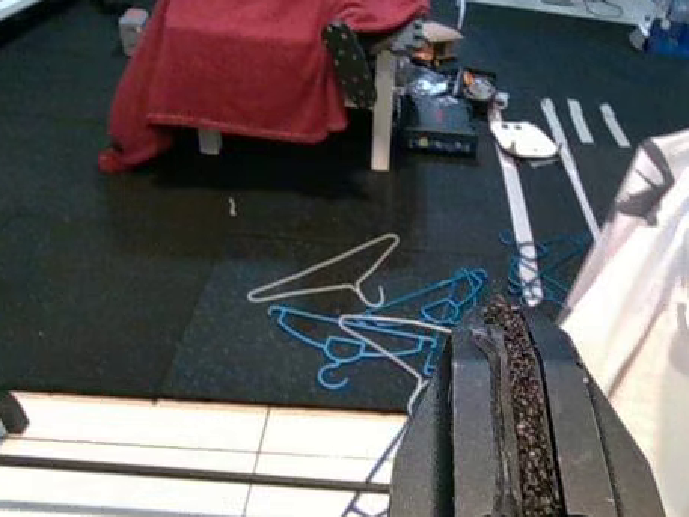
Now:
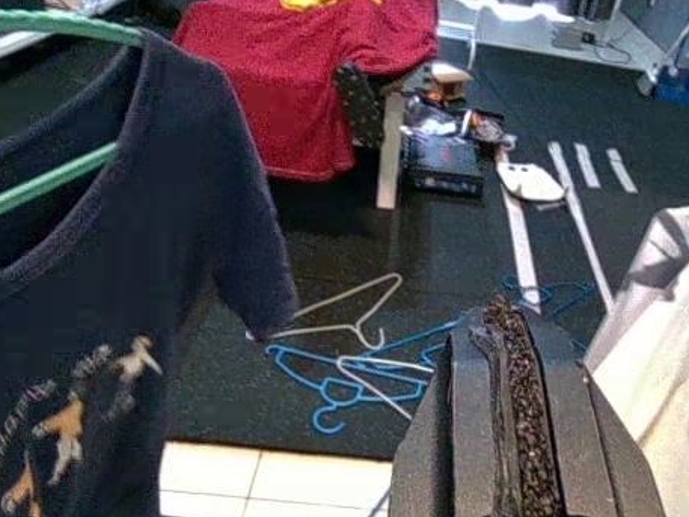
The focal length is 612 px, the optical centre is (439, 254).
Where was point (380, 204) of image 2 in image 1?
[375, 165]
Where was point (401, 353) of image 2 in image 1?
[401, 310]
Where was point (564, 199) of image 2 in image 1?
[558, 156]
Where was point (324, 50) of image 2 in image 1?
[312, 9]
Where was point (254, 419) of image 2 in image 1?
[259, 378]
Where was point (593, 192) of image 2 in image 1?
[586, 147]
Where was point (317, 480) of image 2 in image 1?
[324, 433]
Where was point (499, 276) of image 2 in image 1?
[496, 233]
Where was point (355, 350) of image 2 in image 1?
[356, 309]
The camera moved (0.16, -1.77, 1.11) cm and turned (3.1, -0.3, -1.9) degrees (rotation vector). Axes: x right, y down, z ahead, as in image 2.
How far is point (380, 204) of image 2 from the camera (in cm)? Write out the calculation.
Same point in image 1: (375, 165)
Lens distortion: small
Corrected for the turn = (375, 165) rotated by (-3.1, 0.3, 1.9) degrees = (381, 197)
Disparity in y = 197 - 204 = -7 px, too small to triangulate
Depth by eye ≈ 149.6 cm
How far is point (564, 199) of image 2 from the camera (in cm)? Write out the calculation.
Same point in image 1: (558, 156)
Lens distortion: small
Corrected for the turn = (558, 156) rotated by (-3.1, 0.3, 1.9) degrees = (563, 194)
Disparity in y = 194 - 199 = -5 px, too small to triangulate
Depth by eye ≈ 167.1 cm
